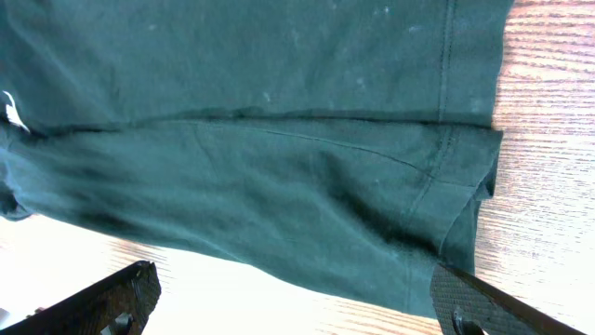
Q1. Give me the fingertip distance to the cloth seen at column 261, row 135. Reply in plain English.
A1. Right now, the cloth seen at column 261, row 135 is 0.12 m from the gripper tips.

